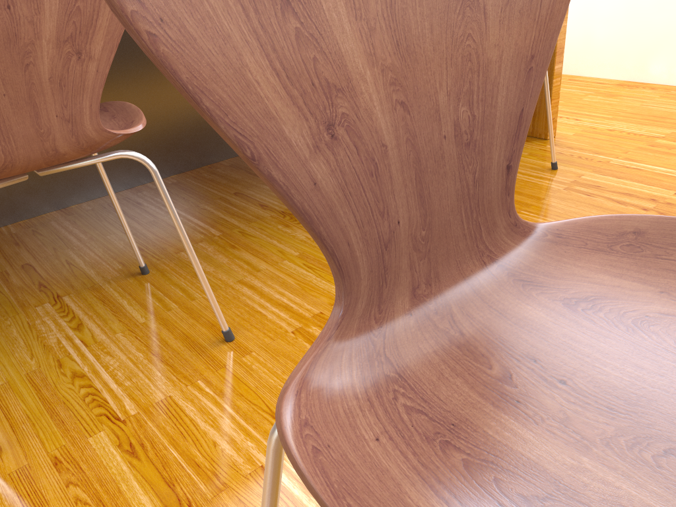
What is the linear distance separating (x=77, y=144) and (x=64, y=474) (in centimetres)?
46

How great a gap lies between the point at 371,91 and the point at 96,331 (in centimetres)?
93

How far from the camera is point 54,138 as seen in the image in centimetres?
79

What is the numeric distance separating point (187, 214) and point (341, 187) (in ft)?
4.31

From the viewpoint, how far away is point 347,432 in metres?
0.31

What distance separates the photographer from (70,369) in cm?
101

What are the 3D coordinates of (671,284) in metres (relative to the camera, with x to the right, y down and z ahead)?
(0.24, 0.02, 0.43)

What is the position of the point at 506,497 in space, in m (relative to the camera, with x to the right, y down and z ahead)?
(0.08, 0.12, 0.28)

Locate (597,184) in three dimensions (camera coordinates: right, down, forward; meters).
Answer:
(0.70, -0.19, 1.57)

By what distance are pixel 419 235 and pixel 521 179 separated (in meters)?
1.34

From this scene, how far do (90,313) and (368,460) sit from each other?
39.9 inches

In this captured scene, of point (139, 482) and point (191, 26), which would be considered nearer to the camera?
point (191, 26)

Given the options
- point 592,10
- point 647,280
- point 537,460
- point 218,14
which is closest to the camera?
point 218,14

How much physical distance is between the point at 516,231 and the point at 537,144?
1569 millimetres

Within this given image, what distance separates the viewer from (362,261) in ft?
1.21

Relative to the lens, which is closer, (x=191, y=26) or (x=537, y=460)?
(x=191, y=26)

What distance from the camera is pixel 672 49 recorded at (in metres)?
2.43

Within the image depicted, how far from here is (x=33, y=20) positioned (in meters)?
0.71

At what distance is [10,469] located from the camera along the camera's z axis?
2.68 ft

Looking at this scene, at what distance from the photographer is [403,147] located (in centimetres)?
38

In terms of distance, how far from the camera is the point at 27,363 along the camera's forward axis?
1.04 m

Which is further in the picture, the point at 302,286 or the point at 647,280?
the point at 302,286

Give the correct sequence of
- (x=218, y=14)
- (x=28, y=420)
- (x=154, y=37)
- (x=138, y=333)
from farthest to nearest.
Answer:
(x=138, y=333)
(x=28, y=420)
(x=218, y=14)
(x=154, y=37)
